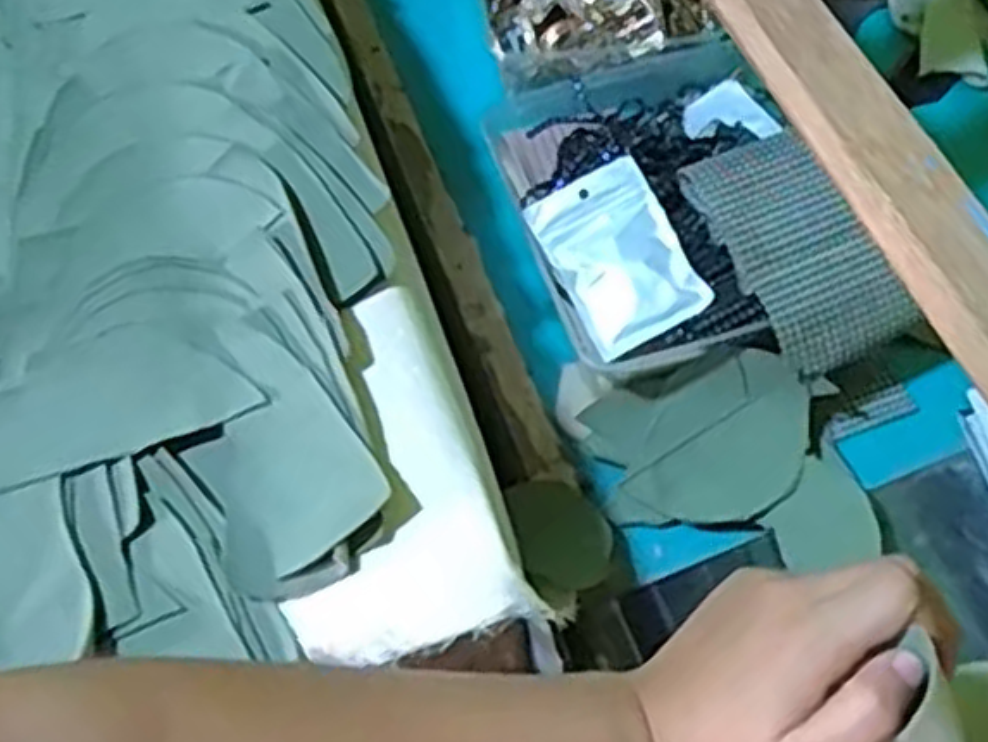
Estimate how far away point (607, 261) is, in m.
0.591
